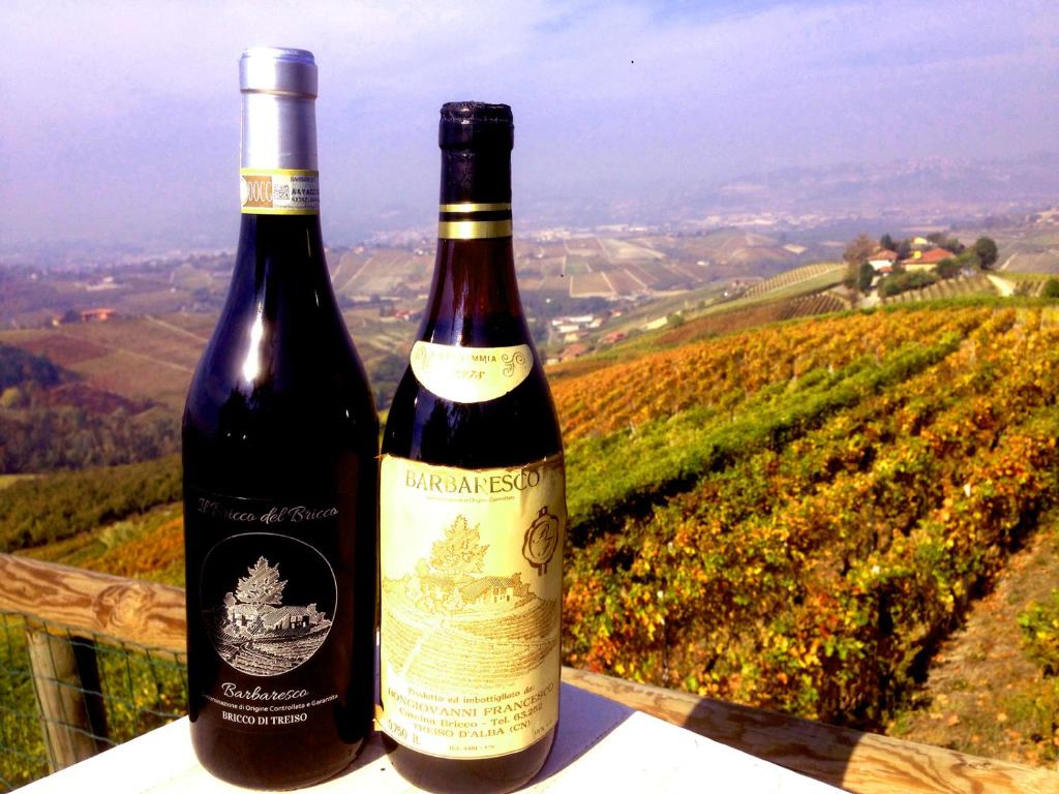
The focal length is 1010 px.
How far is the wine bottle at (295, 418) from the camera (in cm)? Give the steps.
Opposite edges: (281, 46), (281, 791)
Actual span: about 30.8 cm
Span in the image = 791 - 46 = 745 px
Depth = focal length * actual span / span in the image = 1010 * 30.8 / 745 = 41.8 cm
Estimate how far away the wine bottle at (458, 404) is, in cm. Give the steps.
Opposite edges: (471, 100), (471, 793)
Actual span: about 28.5 cm
Span in the image = 793 - 100 = 693 px
Depth = focal length * actual span / span in the image = 1010 * 28.5 / 693 = 41.5 cm
